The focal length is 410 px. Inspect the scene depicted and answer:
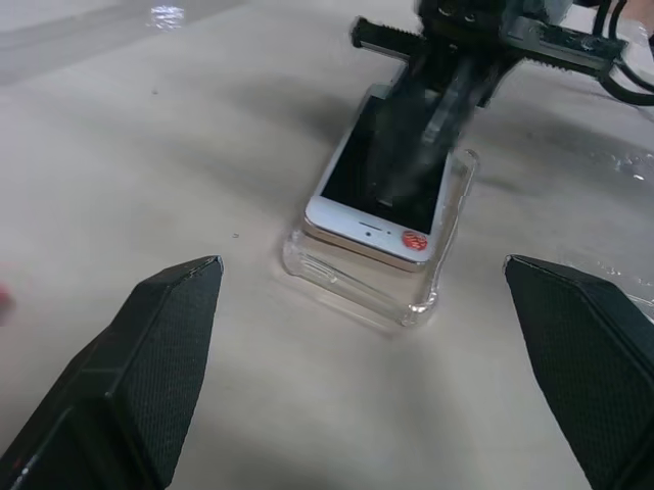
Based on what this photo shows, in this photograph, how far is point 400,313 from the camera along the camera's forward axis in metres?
0.15

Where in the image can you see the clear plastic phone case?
[360, 287]

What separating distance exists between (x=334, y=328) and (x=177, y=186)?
9.4cm

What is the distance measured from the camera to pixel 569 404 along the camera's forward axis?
0.243ft

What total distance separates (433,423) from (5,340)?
0.418 feet

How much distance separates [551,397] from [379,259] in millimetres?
90

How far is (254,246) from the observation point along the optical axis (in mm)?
159

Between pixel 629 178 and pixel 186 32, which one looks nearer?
pixel 629 178

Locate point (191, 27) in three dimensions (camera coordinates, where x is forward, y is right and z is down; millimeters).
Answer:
(293, -100, -162)

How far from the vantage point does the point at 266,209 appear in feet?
0.57

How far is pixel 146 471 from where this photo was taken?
2.45 inches

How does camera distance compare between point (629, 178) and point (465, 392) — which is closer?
point (465, 392)

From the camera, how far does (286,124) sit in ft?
0.73

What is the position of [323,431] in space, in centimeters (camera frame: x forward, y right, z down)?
(11.3, -0.1, 5.2)

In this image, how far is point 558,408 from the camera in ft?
0.26

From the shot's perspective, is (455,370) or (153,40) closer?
(455,370)

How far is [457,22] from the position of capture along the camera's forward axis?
14.8cm

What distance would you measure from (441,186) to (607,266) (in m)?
0.08

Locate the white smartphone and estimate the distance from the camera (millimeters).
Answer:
(380, 194), 172 millimeters
